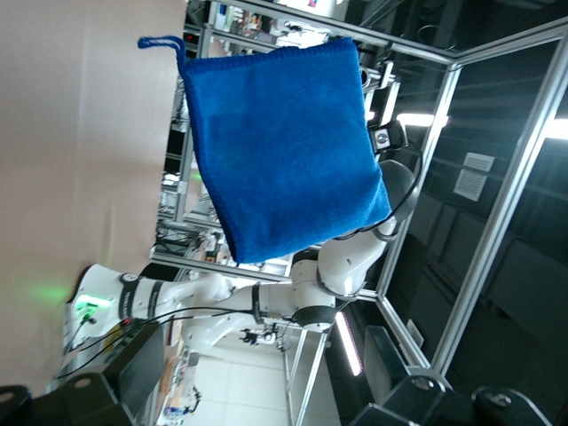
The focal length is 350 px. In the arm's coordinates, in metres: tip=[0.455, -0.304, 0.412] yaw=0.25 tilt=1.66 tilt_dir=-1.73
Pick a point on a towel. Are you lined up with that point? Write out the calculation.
Towel: pixel (290, 170)
Where the gripper would land if lowered straight down: left of the picture
Offset right in the picture ≈ 0.055 m
Offset up in the picture ≈ -0.093 m
Picture right, in the arm's axes = (cos(yaw), sin(yaw)) = (cos(0.25), sin(0.25)) = (0.969, 0.247)
Picture up, in the arm's axes = (-sin(yaw), cos(yaw)) = (-0.247, 0.969)
Move = offset right * picture right + offset up * picture up = 0.055 * (0.969, 0.247) + (-0.093) * (-0.247, 0.969) = (0.076, -0.077) m
Target = tip + move = (0.455, -0.304) + (0.076, -0.077) = (0.531, -0.381) m
Length of the move = sqrt(0.076^2 + (-0.077)^2) = 0.108 m
Lined up (within 0.02 m)? 0.108 >= 0.02, so no
